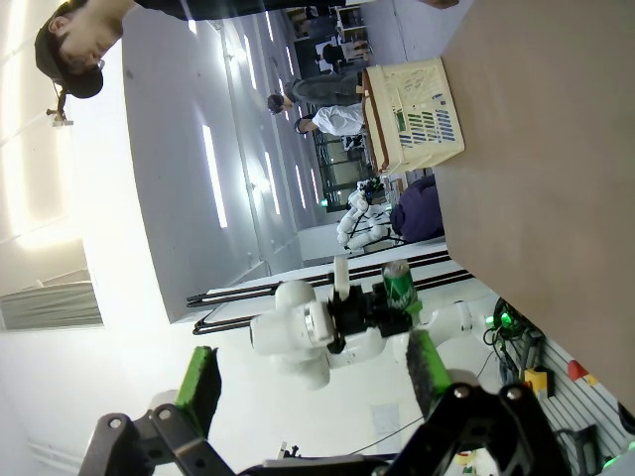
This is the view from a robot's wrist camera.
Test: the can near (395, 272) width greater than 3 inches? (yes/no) no
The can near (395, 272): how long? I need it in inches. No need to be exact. approx. 4 inches
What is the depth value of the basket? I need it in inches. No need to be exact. approx. 32 inches
